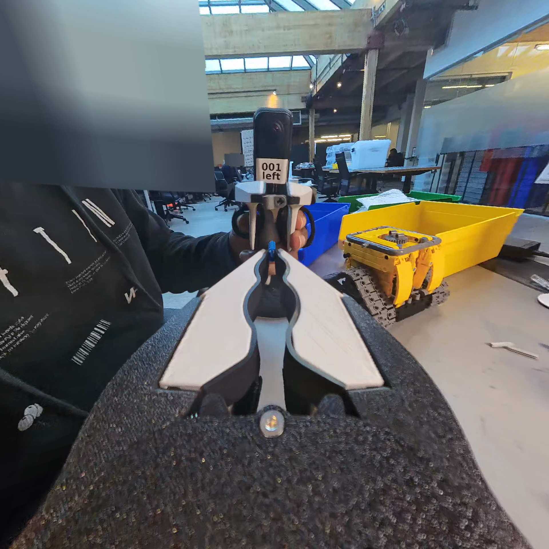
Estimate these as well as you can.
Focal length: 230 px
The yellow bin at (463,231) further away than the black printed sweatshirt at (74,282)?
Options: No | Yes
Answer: Yes
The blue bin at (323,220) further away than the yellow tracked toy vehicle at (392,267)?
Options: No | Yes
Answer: Yes
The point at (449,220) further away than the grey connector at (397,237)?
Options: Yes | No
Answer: Yes
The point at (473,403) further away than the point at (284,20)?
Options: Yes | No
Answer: No
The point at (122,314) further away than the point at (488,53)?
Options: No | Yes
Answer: No
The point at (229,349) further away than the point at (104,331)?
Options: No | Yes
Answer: No
